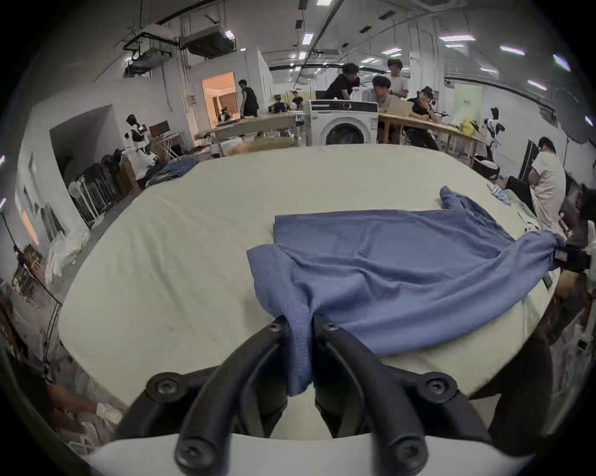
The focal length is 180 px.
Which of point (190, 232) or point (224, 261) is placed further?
point (190, 232)

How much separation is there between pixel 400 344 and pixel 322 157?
0.776 m

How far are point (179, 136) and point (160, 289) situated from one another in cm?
593.3

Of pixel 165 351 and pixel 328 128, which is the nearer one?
pixel 165 351

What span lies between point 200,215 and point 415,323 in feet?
1.731

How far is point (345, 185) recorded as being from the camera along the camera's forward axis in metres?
0.520

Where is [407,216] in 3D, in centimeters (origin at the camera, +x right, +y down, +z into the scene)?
(23.1, -4.7, 32.7)

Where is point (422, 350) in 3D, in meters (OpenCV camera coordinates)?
(0.168, 0.152, 0.169)

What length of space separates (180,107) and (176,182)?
5.629 m

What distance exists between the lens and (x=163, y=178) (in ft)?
2.430

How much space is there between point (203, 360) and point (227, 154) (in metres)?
1.838

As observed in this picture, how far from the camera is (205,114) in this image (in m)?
4.433

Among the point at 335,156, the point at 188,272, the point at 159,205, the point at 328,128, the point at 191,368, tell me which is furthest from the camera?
the point at 328,128

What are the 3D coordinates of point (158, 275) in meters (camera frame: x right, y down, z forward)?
(-0.296, 0.078, 0.294)

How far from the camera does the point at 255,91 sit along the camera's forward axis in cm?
428.3

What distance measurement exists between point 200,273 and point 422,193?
2.114ft

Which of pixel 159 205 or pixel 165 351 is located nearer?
pixel 165 351

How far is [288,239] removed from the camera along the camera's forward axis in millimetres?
300

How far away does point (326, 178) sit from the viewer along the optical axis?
0.565 meters

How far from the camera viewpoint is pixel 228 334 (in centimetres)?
21.6

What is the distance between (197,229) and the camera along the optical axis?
0.401 metres

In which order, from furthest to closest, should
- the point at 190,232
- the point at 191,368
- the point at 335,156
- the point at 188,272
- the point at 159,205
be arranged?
1. the point at 335,156
2. the point at 159,205
3. the point at 190,232
4. the point at 188,272
5. the point at 191,368

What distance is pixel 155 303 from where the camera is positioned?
9.68 inches
